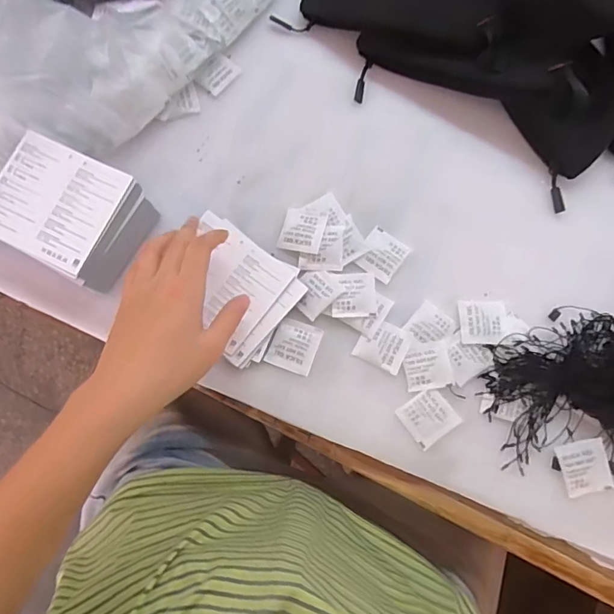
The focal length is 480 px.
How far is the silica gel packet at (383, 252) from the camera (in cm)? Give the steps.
Endpoints: (392, 236), (366, 272)
Physical size ≈ 4.0 cm
Size in the image = √((392 - 366)² + (272 - 236)²) = 44 px
Distance from the camera = focal length × physical size / size in the image = 480 × 4.0 / 44 = 43.6 cm
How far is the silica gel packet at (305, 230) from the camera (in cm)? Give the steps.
Endpoints: (305, 206), (293, 251)
Physical size ≈ 4.2 cm
Size in the image = √((305 - 293)² + (251 - 206)²) = 47 px
Distance from the camera = focal length × physical size / size in the image = 480 × 4.2 / 47 = 42.9 cm
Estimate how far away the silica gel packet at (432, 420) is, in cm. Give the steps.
Endpoints: (412, 397), (443, 437)
Physical size ≈ 4.1 cm
Size in the image = √((443 - 412)² + (437 - 397)²) = 51 px
Distance from the camera = focal length × physical size / size in the image = 480 × 4.1 / 51 = 38.6 cm
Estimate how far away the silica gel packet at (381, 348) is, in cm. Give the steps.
Endpoints: (360, 336), (404, 358)
Physical size ≈ 4.2 cm
Size in the image = √((404 - 360)² + (358 - 336)²) = 49 px
Distance from the camera = focal length × physical size / size in the image = 480 × 4.2 / 49 = 41.1 cm
